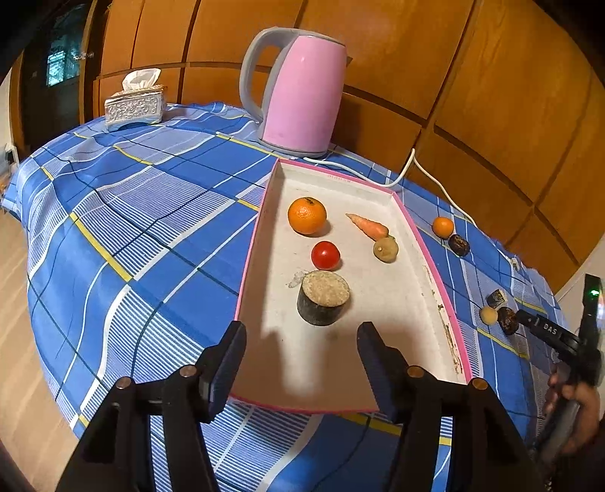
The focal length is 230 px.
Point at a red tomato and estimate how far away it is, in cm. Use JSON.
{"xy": [324, 253], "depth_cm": 20.4}
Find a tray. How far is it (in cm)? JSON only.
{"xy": [297, 366], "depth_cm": 15.0}
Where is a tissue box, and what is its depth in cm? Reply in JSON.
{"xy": [133, 105], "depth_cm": 36.3}
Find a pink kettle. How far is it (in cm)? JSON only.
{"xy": [303, 89], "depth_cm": 30.7}
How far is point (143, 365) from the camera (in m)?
0.13
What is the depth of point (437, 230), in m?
0.35
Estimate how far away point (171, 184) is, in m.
0.26
